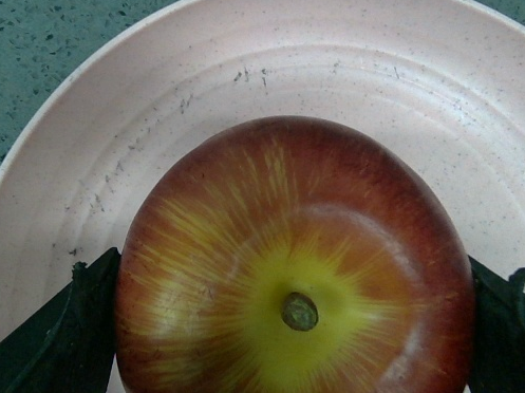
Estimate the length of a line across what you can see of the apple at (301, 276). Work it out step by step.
Physical size ~ 6.7 cm
Endpoints: (118, 276), (470, 276)
Size in the image = 470 - 118 = 352 px
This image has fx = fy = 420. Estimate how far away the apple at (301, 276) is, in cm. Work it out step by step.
Depth = focal length * physical size / size in the image = 420 * 6.7 / 352 = 8.0 cm
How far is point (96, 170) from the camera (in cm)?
14.0
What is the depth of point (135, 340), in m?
0.075
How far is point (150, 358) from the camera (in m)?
0.073
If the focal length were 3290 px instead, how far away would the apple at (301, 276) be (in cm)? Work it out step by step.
Depth = focal length * physical size / size in the image = 3290 * 6.7 / 352 = 62.6 cm
